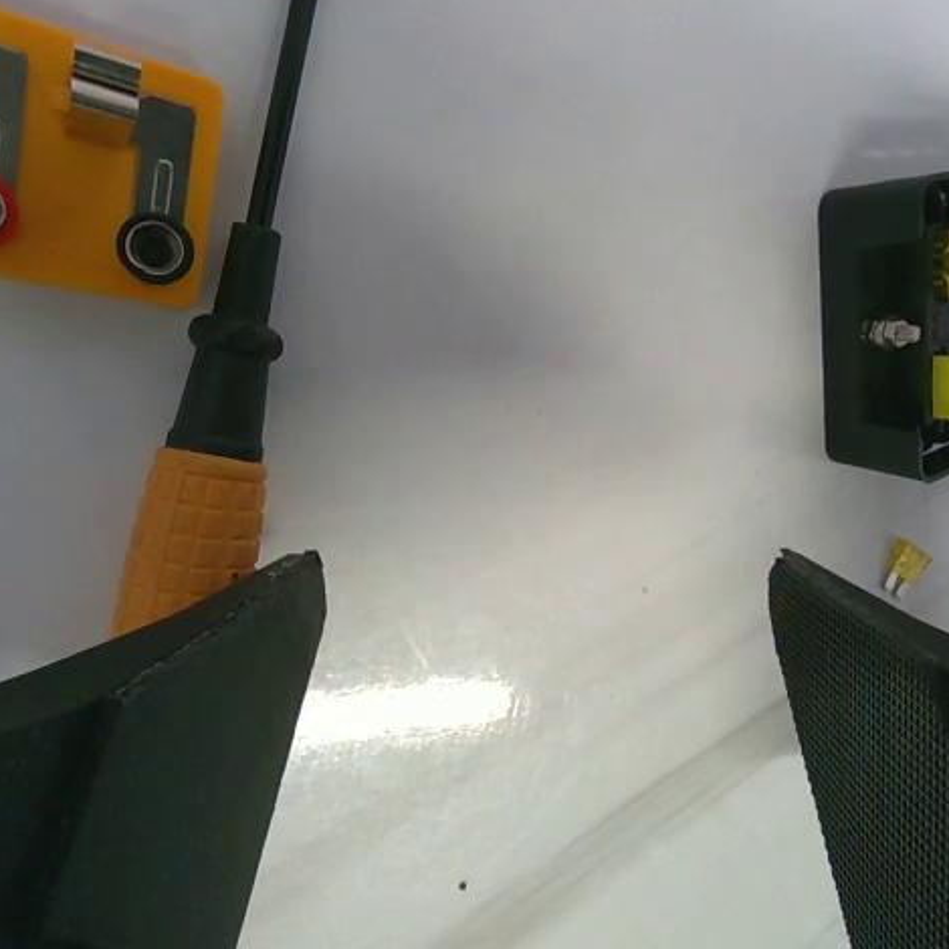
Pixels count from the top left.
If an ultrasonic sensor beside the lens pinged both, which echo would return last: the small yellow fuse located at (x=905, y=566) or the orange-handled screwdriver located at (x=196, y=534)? The small yellow fuse
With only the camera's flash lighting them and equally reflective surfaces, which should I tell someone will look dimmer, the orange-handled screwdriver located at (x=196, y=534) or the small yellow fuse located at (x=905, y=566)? The small yellow fuse
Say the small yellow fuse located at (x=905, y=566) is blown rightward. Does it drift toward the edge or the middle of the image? The edge
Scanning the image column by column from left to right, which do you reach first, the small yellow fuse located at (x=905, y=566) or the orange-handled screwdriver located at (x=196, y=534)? The orange-handled screwdriver
